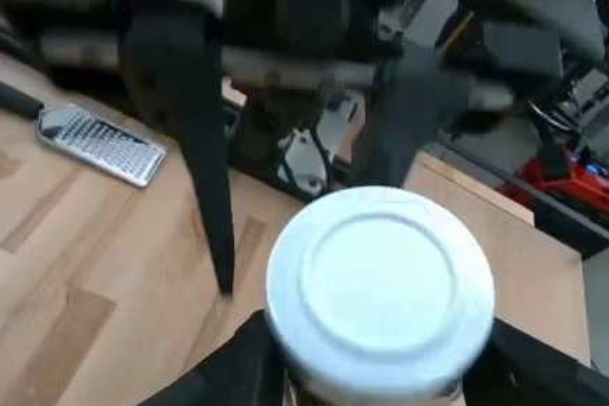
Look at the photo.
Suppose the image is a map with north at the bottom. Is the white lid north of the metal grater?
yes
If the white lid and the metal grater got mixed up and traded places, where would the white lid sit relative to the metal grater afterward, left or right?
left
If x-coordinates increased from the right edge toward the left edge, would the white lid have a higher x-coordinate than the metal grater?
no
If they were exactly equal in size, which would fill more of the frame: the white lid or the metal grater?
the white lid
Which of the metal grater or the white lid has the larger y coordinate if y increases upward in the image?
the metal grater
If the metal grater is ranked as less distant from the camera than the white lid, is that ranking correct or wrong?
wrong
